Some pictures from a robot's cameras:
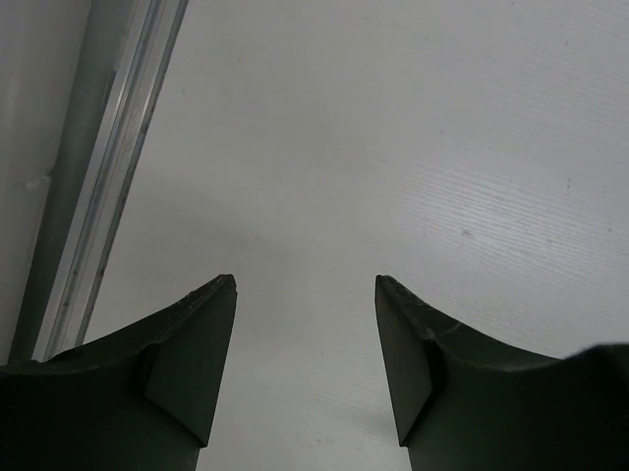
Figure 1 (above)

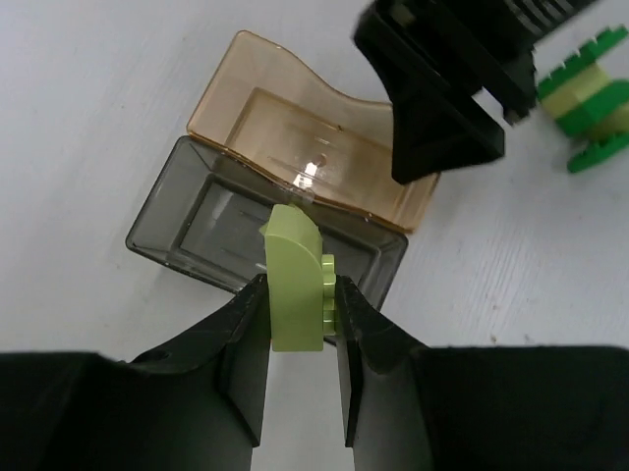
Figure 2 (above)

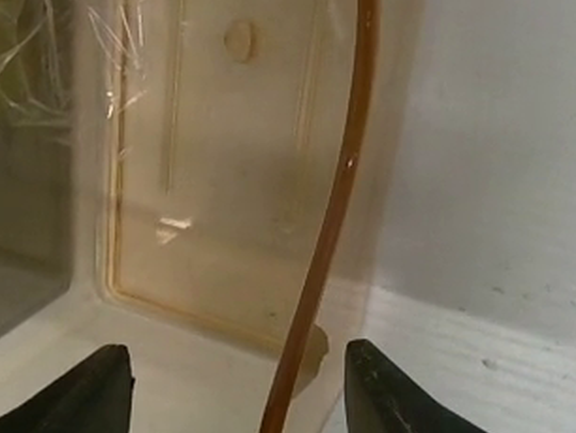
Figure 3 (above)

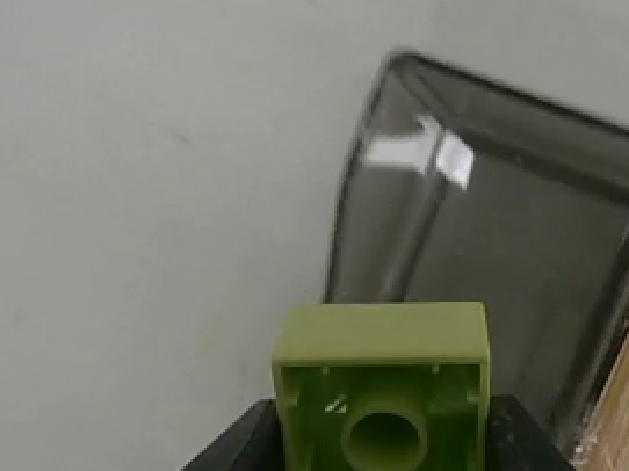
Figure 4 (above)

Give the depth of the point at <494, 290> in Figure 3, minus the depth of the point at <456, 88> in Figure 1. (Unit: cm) -12.0
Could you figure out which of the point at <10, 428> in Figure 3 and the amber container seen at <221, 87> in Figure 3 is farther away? amber container seen at <221, 87> in Figure 3
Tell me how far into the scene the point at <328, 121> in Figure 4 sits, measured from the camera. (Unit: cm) 30.0
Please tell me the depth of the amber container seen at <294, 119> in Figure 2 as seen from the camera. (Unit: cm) 31.1
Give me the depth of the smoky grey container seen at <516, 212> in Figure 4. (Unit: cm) 27.7
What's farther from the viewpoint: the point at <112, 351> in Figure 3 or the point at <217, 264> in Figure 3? point at <217, 264> in Figure 3
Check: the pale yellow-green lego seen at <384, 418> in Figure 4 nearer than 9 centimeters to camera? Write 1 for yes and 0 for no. 0
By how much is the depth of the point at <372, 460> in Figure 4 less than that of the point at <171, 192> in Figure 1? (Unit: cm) 15.0
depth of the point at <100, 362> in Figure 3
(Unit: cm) 12.7
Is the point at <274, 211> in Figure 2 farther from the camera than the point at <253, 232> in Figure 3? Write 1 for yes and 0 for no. 0
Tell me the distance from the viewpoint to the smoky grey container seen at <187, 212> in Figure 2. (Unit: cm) 29.7
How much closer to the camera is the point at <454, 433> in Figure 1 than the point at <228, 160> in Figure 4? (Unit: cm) 24.5
